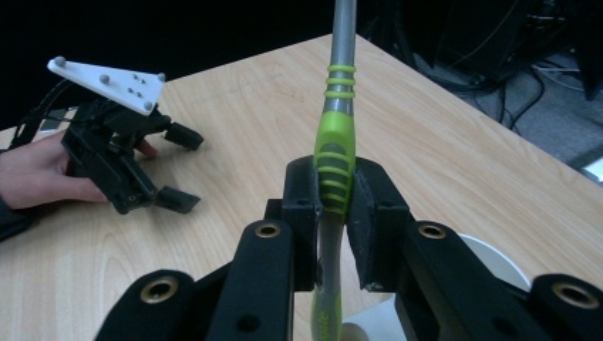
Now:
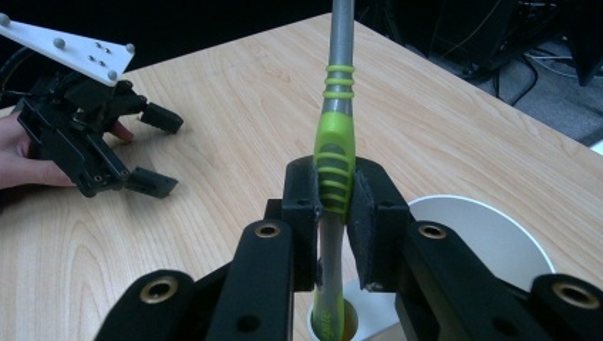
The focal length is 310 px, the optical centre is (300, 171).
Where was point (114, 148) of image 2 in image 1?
[140, 164]
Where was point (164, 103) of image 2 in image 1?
[184, 119]
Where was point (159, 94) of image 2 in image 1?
[179, 110]
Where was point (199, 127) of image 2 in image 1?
[218, 144]
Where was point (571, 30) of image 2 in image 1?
[579, 43]
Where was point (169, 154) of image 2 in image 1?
[190, 170]
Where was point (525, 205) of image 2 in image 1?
[522, 231]
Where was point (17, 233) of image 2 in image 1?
[54, 243]
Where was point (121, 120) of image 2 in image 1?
[147, 137]
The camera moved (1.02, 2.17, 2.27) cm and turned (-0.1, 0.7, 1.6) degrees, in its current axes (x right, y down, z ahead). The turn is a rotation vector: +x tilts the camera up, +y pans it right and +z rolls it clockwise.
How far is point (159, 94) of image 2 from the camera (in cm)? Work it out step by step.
Match in image 1: (179, 110)
Lens distortion: small
With the camera's turn undone = (179, 110) rotated by (0.1, -0.7, -1.6) degrees = (173, 113)
Shift in y = 113 - 94 = 19 px
Pixels from centre = 113 - 171 = -58 px
Depth = (focal length * move down - pixels from centre * move ahead) / shift = (310 * 2.17 - (-58) * 2.27) / 19 = (672.7 - (-131.66)) / 19 = 804.36 / 19 = 42.3 cm
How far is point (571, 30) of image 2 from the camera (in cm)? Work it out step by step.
Match in image 1: (579, 43)
Lens distortion: small
With the camera's turn undone = (579, 43) rotated by (0.1, -0.7, -1.6) degrees = (569, 36)
Shift in y = 36 - 30 = 6 px, too small to triangulate
Depth: about 142.8 cm
